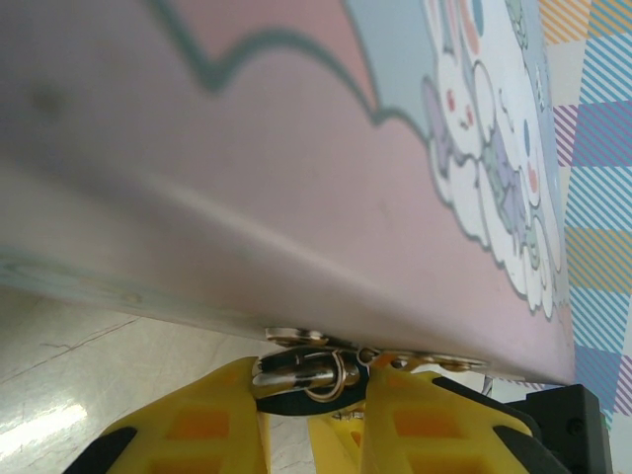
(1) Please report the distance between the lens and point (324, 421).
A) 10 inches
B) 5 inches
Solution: B
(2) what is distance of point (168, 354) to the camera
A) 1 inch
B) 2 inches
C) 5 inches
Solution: C
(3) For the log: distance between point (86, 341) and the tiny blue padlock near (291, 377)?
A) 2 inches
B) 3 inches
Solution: B
